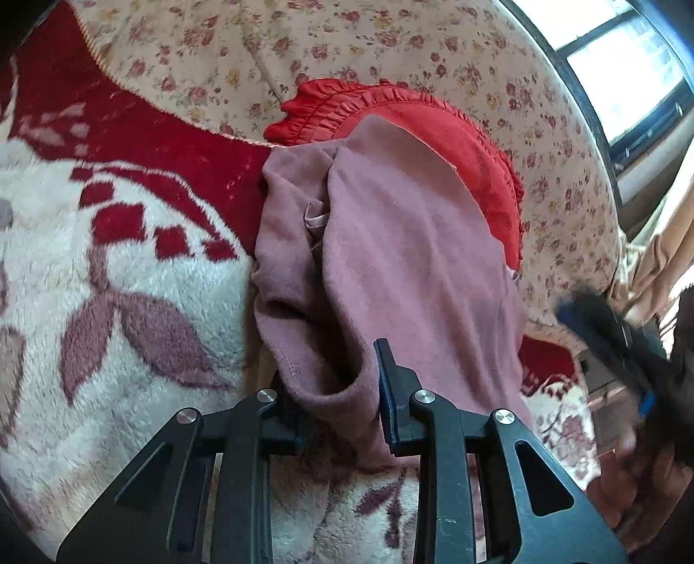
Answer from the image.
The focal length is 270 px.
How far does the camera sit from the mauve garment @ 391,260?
18.5 centimetres
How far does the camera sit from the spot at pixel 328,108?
24.2 centimetres
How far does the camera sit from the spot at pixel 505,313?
27.8 centimetres
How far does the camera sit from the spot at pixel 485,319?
24.9 centimetres
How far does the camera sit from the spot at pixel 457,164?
25.1 centimetres
